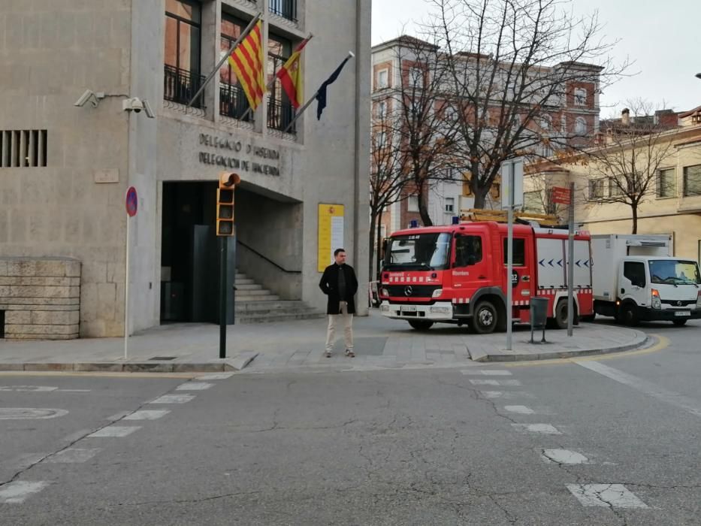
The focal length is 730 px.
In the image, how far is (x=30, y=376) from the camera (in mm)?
10711

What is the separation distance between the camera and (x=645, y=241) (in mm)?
22797

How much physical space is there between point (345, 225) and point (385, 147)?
11691 mm

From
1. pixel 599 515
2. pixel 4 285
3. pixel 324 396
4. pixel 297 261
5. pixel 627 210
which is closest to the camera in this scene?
pixel 599 515

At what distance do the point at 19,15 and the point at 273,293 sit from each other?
33.7ft

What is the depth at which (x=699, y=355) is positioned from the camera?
45.4ft

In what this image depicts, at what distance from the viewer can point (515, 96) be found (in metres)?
24.6

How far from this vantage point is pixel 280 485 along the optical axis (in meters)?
5.01

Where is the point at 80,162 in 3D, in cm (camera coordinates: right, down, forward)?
(-577, -215, 1554)

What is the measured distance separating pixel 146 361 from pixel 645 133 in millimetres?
35188

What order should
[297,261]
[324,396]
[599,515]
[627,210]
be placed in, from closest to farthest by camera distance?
1. [599,515]
2. [324,396]
3. [297,261]
4. [627,210]

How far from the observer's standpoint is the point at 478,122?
80.1ft

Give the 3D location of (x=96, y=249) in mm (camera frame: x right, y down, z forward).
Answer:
(-5413, -296, 15484)

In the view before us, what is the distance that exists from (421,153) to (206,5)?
1082 centimetres

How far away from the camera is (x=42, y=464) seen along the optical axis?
5.61 meters

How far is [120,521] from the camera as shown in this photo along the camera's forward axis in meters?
4.26

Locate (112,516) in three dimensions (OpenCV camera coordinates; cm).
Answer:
(-143, 152, 436)

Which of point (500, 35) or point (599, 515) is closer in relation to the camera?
point (599, 515)

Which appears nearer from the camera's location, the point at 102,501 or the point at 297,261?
the point at 102,501

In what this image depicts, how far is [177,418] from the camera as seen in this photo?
7.48m

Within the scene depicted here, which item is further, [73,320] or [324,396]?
[73,320]

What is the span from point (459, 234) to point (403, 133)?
480 inches

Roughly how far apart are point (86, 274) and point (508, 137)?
1517 cm
